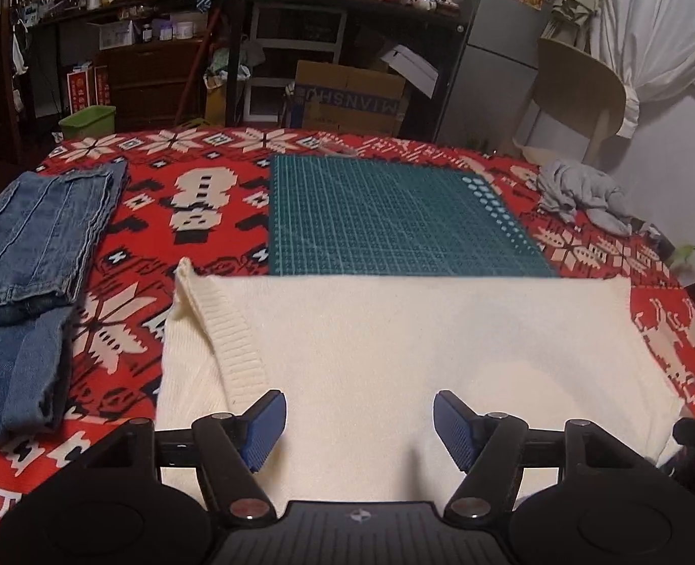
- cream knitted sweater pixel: (412, 353)
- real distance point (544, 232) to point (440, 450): 0.357 m
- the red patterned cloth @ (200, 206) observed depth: 0.351 m
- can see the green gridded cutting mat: Yes
